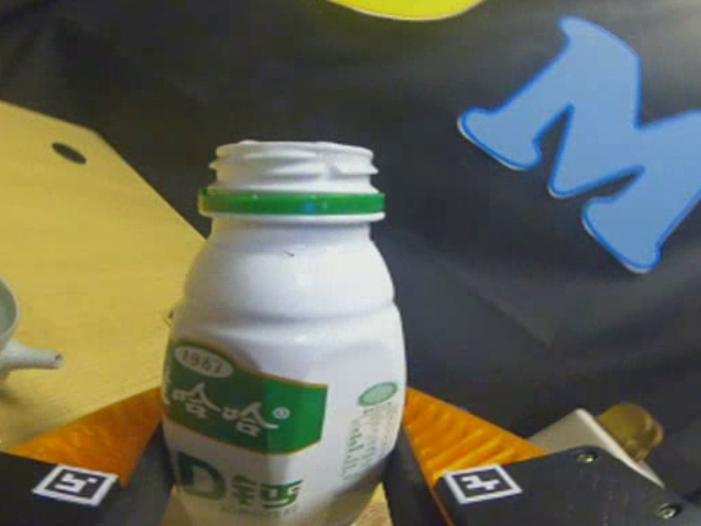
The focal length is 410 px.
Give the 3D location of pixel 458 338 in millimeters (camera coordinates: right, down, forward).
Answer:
(143, 107, 505)

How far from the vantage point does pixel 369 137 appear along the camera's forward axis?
0.504m

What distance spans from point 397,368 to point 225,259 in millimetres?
51

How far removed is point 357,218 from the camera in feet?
0.287

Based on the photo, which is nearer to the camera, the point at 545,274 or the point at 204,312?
the point at 204,312

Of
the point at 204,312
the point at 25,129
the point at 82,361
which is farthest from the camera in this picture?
the point at 25,129

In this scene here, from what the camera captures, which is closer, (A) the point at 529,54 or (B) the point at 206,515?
(B) the point at 206,515

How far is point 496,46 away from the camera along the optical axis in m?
0.471

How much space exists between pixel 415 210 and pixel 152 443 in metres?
0.451

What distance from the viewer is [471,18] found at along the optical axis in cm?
46.9

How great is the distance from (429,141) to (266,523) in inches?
19.46

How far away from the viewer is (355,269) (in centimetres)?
8.9

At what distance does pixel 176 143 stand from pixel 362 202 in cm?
55.9

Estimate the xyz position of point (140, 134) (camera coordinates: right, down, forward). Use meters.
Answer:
(-0.325, -0.235, 0.563)

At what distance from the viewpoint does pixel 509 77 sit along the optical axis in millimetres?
473

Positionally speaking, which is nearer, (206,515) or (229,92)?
(206,515)

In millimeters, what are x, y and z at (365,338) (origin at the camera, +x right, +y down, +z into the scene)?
(4, 18, 86)

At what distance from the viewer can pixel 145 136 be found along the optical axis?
561 millimetres

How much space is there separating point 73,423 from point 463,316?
0.470 metres

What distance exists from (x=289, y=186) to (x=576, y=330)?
0.541m

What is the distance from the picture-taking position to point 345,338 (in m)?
0.083

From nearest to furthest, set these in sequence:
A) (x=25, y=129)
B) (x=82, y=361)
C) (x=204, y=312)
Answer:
(x=204, y=312)
(x=82, y=361)
(x=25, y=129)

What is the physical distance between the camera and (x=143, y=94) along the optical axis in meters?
0.552
